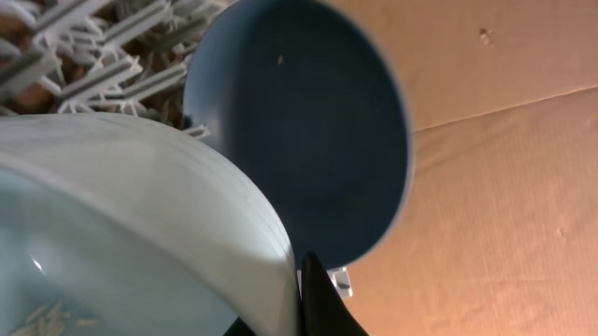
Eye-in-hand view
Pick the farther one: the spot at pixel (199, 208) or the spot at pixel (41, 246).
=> the spot at pixel (41, 246)
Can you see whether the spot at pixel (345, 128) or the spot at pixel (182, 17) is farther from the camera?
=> the spot at pixel (182, 17)
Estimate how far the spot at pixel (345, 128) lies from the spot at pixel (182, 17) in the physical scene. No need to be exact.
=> about 26 cm
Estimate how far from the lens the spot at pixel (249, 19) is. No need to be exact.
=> about 22 cm
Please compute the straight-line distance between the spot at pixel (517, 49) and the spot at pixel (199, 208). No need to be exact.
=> about 51 cm
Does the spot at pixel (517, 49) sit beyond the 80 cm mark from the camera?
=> no
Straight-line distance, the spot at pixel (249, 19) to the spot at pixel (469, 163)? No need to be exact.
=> about 41 cm
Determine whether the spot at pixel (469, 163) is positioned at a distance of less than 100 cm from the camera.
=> yes
